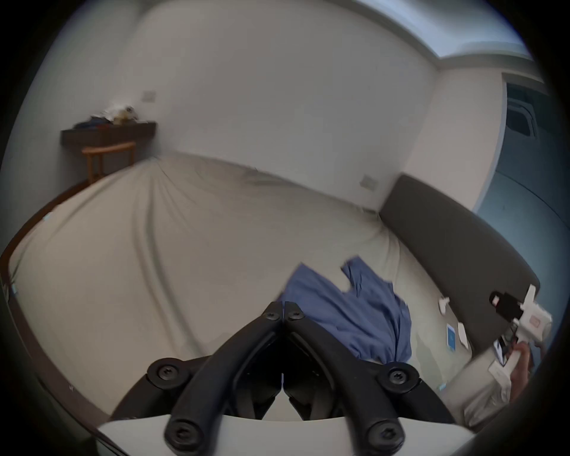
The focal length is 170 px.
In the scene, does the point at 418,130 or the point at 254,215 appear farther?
the point at 418,130

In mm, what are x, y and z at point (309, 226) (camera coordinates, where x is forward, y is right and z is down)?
(797, 117, -11)

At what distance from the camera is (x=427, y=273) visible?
81.8 centimetres

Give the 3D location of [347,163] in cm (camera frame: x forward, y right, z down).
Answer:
(129.6, 52.4, -54.9)

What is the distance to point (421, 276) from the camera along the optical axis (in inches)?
29.82

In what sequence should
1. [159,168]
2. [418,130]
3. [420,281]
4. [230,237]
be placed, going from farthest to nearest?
[418,130] > [159,168] > [420,281] > [230,237]

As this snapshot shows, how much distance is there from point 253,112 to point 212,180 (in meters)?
0.655

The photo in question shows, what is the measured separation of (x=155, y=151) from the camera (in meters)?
1.142

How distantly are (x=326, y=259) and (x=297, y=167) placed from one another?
0.927 metres

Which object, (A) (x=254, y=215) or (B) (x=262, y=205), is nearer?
(A) (x=254, y=215)

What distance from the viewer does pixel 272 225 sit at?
692 mm

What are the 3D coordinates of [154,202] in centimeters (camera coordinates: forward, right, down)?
(53.5, -51.7, -10.4)

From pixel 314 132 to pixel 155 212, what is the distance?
46.78 inches

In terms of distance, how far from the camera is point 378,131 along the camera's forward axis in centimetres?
113.2

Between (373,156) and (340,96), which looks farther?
(373,156)

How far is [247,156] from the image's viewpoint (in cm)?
125.1

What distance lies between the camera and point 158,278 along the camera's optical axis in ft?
1.042

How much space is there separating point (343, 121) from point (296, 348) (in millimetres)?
1455

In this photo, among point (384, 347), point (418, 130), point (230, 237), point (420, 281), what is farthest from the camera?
point (418, 130)

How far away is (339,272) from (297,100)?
1.220m

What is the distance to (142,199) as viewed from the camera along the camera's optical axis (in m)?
0.519

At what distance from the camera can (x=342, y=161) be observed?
1286mm

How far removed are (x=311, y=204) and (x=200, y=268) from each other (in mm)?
797
